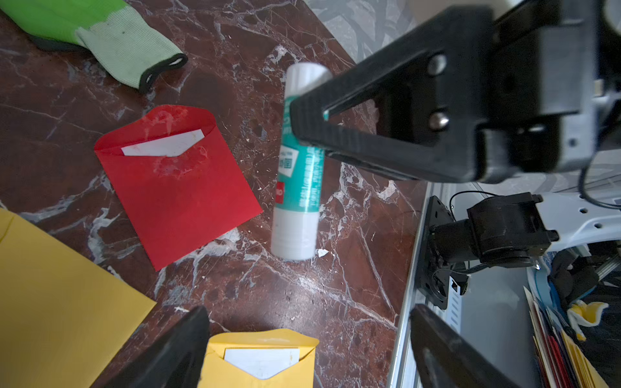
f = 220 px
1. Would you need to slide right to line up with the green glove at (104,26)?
No.
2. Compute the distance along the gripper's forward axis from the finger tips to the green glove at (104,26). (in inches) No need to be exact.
About 8 inches.
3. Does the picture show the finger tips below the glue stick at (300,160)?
Yes.
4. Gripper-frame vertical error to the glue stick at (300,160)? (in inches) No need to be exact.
It's 2 inches up in the gripper's frame.
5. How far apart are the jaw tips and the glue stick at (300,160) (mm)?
The glue stick at (300,160) is 65 millimetres away.
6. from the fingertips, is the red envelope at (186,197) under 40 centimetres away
Yes.
